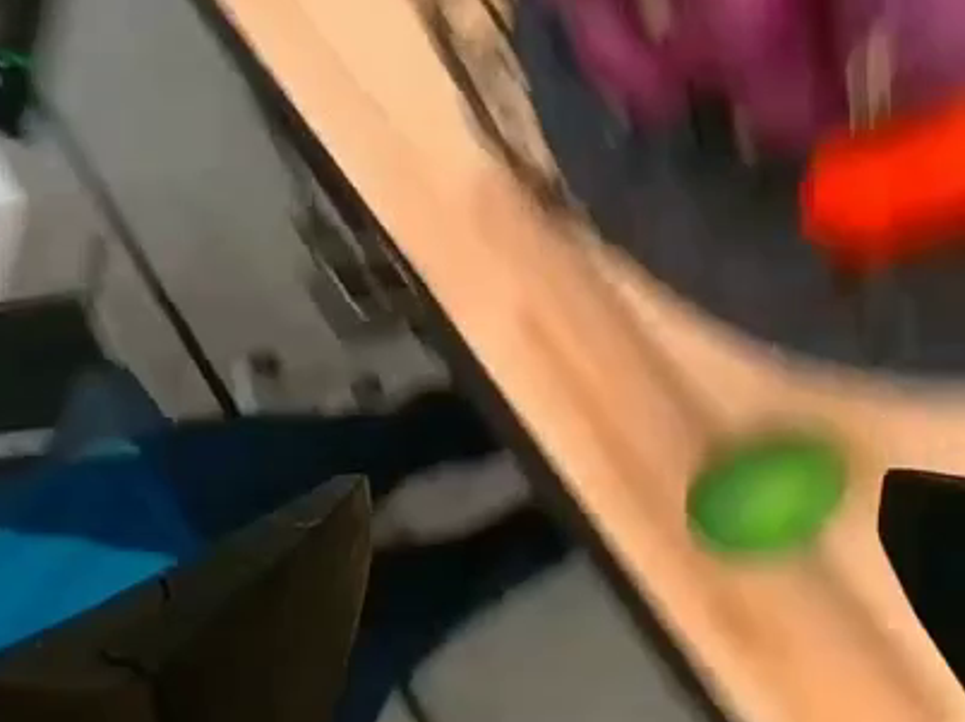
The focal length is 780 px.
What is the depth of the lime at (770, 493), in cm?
31.0
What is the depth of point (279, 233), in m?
1.887
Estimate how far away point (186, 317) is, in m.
2.220
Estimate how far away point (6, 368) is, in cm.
229.8
